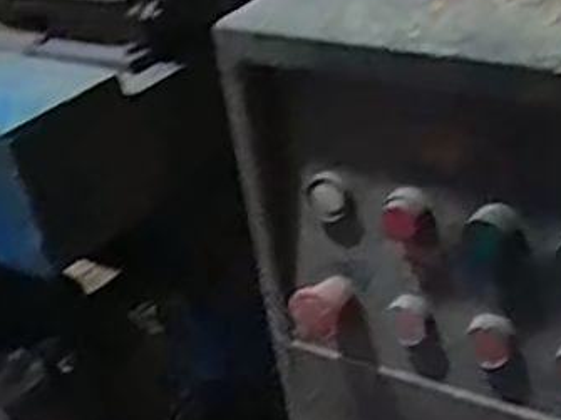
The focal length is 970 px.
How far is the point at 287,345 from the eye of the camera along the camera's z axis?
676 mm

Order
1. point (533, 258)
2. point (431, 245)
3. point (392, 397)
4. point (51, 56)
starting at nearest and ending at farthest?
point (533, 258) < point (431, 245) < point (392, 397) < point (51, 56)

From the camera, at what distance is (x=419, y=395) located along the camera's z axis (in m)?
0.620

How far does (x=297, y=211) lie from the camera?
610 millimetres

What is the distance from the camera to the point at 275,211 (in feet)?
2.003

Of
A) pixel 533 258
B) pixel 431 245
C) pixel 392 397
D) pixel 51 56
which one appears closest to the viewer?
pixel 533 258

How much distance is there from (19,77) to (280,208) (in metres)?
0.421

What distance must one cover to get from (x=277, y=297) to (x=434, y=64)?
21.8 cm

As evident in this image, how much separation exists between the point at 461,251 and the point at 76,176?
58.3 centimetres

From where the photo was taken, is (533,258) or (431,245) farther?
(431,245)

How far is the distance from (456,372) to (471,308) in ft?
0.157

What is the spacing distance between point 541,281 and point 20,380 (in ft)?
1.804

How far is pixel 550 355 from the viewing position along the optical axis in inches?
21.34

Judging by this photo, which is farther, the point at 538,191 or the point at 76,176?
the point at 76,176

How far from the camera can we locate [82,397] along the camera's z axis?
1.110 m

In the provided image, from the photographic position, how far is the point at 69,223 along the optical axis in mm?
1066

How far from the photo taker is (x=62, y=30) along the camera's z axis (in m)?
0.991

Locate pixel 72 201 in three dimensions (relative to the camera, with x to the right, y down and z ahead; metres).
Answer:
(-0.219, -0.008, 1.056)

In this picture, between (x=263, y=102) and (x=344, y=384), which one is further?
(x=344, y=384)

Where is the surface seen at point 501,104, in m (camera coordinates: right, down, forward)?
(0.113, -0.054, 0.493)

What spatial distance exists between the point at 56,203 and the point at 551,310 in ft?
2.176

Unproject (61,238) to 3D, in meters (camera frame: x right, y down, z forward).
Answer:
(-0.236, 0.032, 1.076)

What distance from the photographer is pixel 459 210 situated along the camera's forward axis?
21.47 inches
